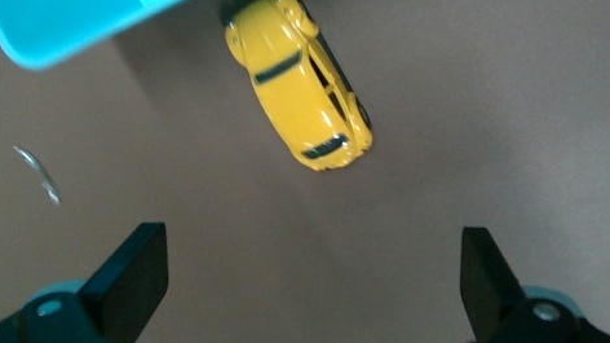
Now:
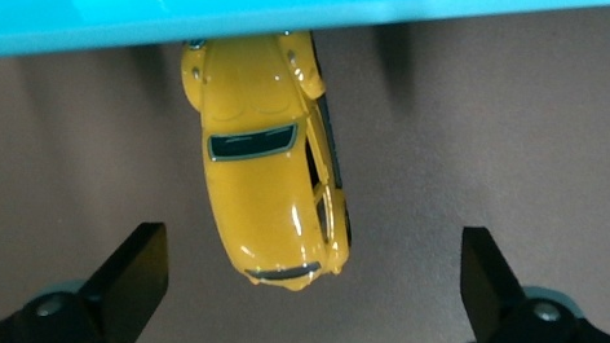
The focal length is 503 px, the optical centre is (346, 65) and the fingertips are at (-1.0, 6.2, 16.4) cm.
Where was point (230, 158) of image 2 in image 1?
[268, 81]
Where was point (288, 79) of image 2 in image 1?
[289, 26]
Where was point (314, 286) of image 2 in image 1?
[358, 165]
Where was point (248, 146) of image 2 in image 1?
[276, 72]
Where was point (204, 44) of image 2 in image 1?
[234, 19]
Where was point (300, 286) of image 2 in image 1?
[344, 162]
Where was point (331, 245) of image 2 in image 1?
[351, 124]
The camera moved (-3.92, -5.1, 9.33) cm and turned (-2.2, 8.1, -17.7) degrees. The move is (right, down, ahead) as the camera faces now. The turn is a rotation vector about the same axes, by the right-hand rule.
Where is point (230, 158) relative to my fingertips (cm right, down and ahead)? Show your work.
Match in image 1: (268, 81)
Lens distortion: small
Corrected for the turn = (268, 81) rotated by (2.2, -8.1, 17.7) degrees = (196, 26)
Parallax in y = 26 - 158 = -132 px
Pixels from centre = 26 - 65 = -39 px
Depth = (focal length × move down - pixels from centre × move ahead) / parallax = (503 × (-5.1) - (-39) × 9.33) / (-132) = (-2565.3 - (-363.87)) / (-132) = -2201.43 / (-132) = 16.7 cm
Right of the camera = (x - centre x) × depth / focal length = (230 - 346) × 16.7 / 503 = -3.9 cm
Down from the camera = (y - centre y) × depth / focal length = (158 - 65) × 16.7 / 503 = 3.1 cm
Offset = (right, down, depth) - fingertips = (-3.9, 3.1, 16.7) - (-1.0, 6.2, 16.4) = (-2.9, -3.1, 0.3) cm
Would the fingertips close on that exact spot? no
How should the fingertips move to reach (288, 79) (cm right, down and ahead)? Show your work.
Match in image 1: (289, 26)
Lens distortion: small
Corrected for the turn = (289, 26) rotated by (2.2, -8.1, 17.7) degrees = (234, -22)
Parallax in y = -22 - 79 = -101 px
Pixels from centre = -22 - 65 = -87 px
Depth = (focal length × move down - pixels from centre × move ahead) / parallax = (503 × (-5.1) - (-87) × 9.33) / (-101) = (-2565.3 - (-811.71)) / (-101) = -1753.59 / (-101) = 17.4 cm
Right of the camera = (x - centre x) × depth / focal length = (288 - 346) × 17.4 / 503 = -2.0 cm
Down from the camera = (y - centre y) × depth / focal length = (79 - 65) × 17.4 / 503 = 0.5 cm
Offset = (right, down, depth) - fingertips = (-2.0, 0.5, 17.4) - (-1.0, 6.2, 16.4) = (-1.0, -5.7, 1.0) cm
Would the fingertips close on that exact spot? no
